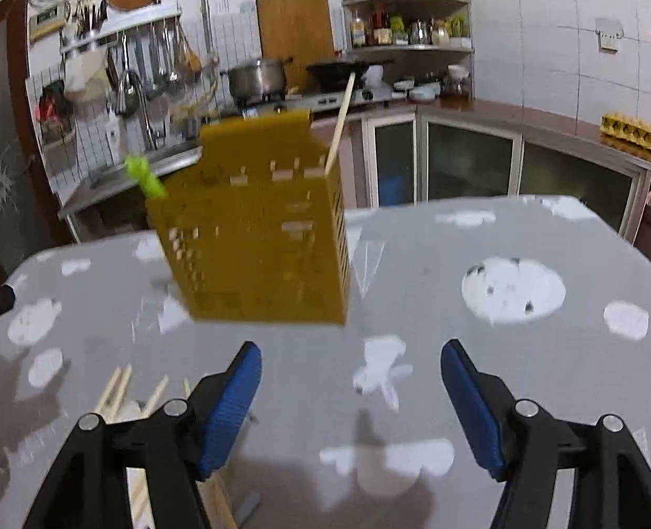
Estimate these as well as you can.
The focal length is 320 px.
Question: Where along the depth axis is point (x=301, y=58), counting from the camera?
Options: 1.495 metres | 3.035 metres
Answer: 1.495 metres

Question: Where along the depth axis is point (x=106, y=415), counting from the camera?
Options: 0.204 metres | 0.125 metres
Answer: 0.204 metres

Question: Where along the depth axis is point (x=304, y=391), counting from the camera?
Options: 0.219 metres | 0.887 metres | 1.785 metres | 0.441 metres
Answer: 0.219 metres

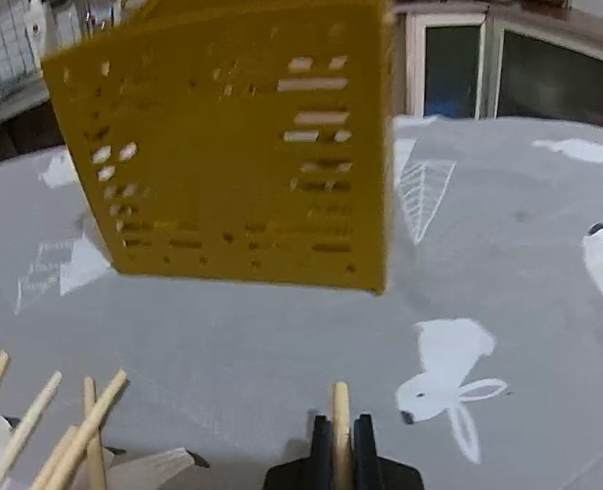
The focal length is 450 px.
Question: Where along the depth axis is point (x=550, y=209), counting from the camera?
Options: 0.111 metres | 0.239 metres | 0.349 metres | 0.163 metres
Answer: 0.239 metres

Question: Where along the depth axis is point (x=278, y=108), counting from the camera?
Options: 0.164 metres | 0.090 metres | 0.049 metres
Answer: 0.164 metres

Question: Where along the depth axis is point (x=513, y=28), counting from the camera?
Options: 2.477 metres | 1.158 metres | 1.693 metres
Answer: 1.158 metres

